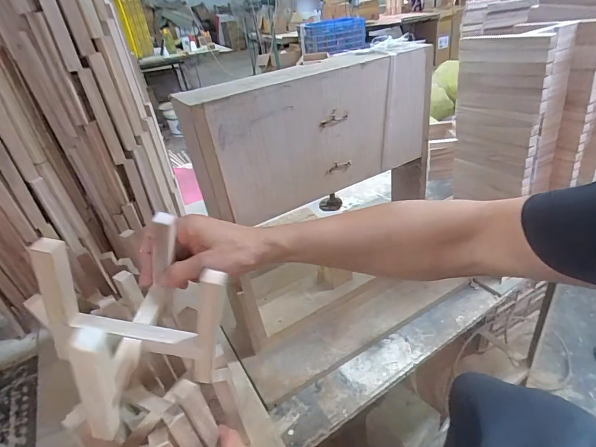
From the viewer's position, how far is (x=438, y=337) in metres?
0.627

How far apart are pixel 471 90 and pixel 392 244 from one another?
38.8 cm

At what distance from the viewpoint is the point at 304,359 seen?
612mm

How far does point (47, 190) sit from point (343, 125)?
19.56 inches

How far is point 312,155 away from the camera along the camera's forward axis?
1.723 ft

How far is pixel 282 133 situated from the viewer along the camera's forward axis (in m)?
0.486

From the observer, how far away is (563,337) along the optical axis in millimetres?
1272

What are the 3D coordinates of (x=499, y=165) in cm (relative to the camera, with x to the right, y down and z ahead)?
(35.7, -10.2, 62.0)

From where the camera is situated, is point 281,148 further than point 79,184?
No

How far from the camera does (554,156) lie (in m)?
0.646

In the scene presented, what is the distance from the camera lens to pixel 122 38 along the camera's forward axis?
582 millimetres

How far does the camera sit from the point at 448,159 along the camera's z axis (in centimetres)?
101.9

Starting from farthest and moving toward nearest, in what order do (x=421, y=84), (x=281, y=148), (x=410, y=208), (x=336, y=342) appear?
(x=336, y=342)
(x=421, y=84)
(x=281, y=148)
(x=410, y=208)

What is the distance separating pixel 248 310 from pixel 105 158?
1.139 feet

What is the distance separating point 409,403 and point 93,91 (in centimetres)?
106.7

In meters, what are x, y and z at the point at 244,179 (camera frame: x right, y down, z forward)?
(-0.070, -0.059, 0.486)

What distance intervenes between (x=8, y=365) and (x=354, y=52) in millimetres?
818

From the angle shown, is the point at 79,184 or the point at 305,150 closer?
the point at 305,150

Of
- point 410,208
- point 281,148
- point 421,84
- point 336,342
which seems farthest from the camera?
point 336,342

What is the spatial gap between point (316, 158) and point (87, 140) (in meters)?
0.375

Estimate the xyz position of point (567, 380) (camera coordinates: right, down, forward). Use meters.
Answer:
(0.904, 0.525, 1.160)

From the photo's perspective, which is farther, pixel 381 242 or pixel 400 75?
pixel 400 75

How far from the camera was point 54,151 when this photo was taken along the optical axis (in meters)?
0.634
